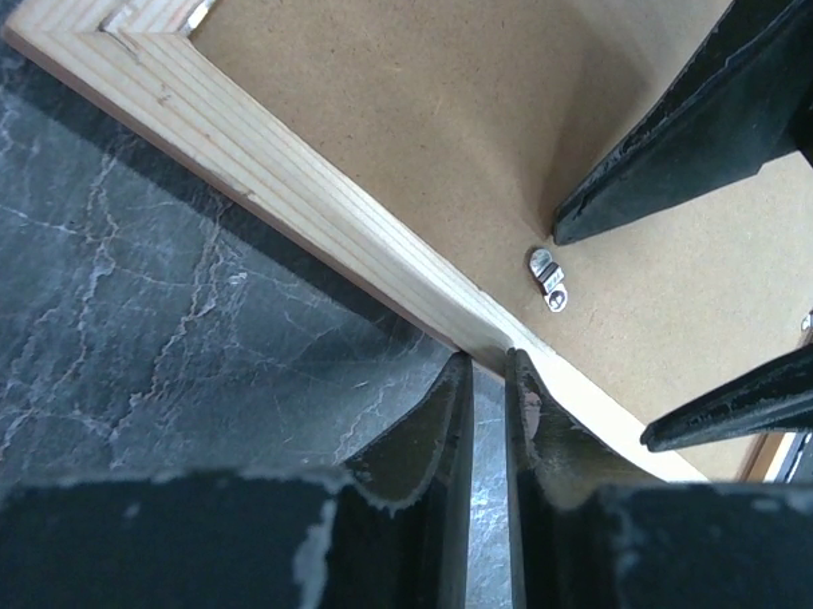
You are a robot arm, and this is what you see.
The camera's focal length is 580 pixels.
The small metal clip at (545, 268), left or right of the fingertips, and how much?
right by 0.7in
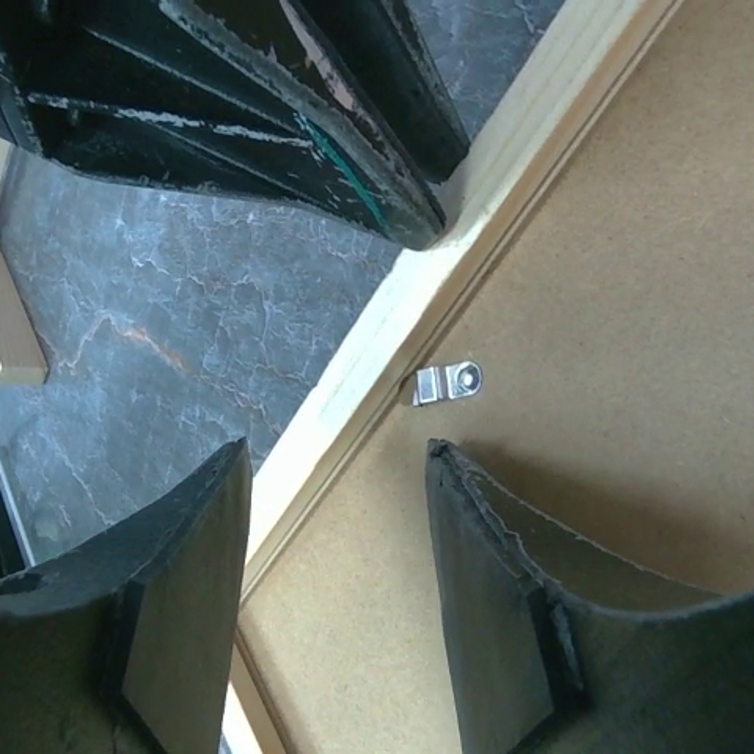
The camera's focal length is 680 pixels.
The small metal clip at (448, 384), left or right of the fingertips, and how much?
right by 1.0in
